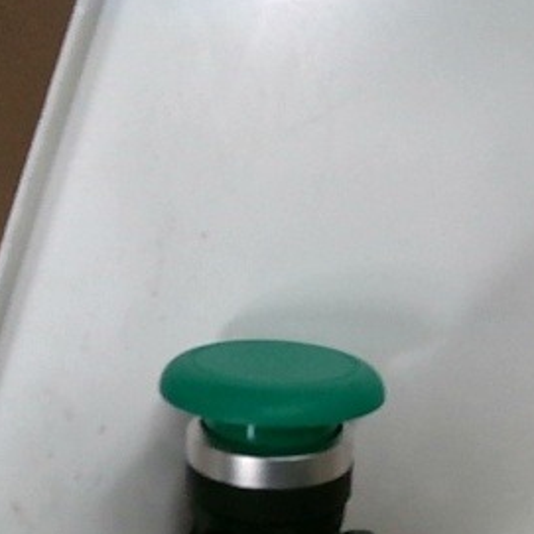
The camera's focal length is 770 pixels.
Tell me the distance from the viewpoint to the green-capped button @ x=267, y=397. Roughly 11.8 centimeters.
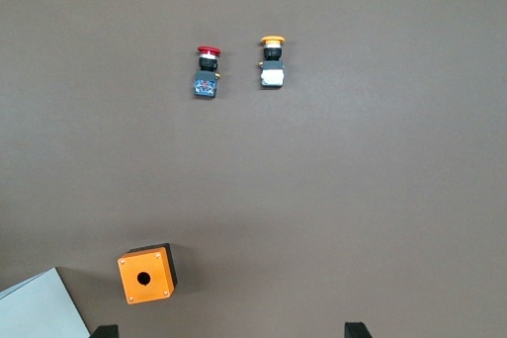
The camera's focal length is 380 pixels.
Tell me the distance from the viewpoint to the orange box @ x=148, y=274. Roughly 61.8 centimeters.
